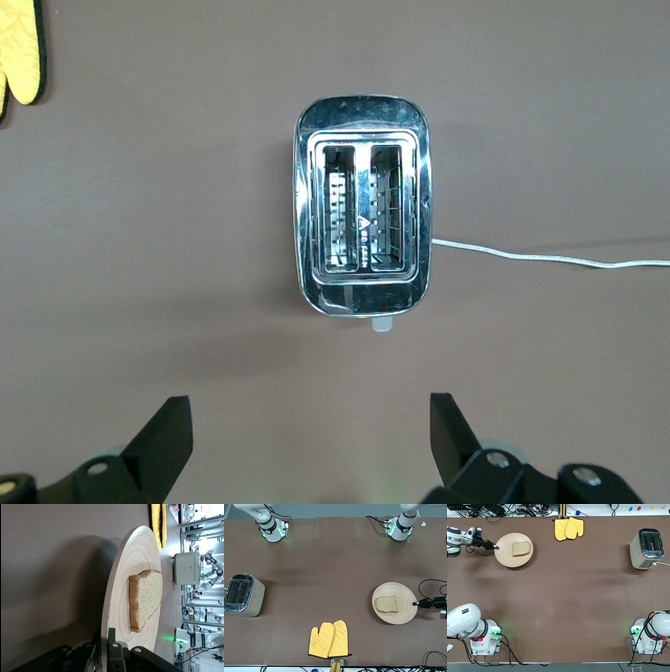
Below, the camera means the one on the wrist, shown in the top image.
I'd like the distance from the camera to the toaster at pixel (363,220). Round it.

about 46 cm

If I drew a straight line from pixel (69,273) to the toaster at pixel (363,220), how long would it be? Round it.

about 48 cm

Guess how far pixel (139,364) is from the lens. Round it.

about 64 cm

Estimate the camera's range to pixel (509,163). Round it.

about 63 cm

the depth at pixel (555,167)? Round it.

about 63 cm

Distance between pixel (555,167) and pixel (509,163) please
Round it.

about 7 cm

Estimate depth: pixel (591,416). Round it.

about 67 cm

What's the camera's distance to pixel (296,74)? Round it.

about 60 cm

